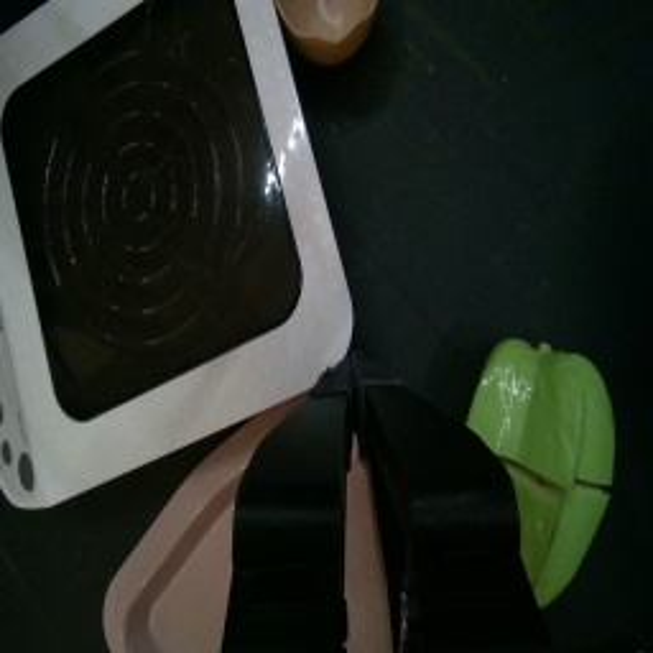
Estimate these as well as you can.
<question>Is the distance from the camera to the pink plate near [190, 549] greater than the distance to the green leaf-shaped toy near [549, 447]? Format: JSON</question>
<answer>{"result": true}</answer>
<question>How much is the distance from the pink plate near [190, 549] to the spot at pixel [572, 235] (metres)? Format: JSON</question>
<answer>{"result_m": 0.187}</answer>
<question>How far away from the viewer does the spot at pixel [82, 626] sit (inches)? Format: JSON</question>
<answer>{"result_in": 7.5}</answer>
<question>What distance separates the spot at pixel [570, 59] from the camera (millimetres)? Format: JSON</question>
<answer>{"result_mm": 160}</answer>
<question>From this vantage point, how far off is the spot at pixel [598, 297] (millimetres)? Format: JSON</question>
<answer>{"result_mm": 153}</answer>
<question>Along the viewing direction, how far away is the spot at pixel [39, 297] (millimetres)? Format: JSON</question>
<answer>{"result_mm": 161}</answer>
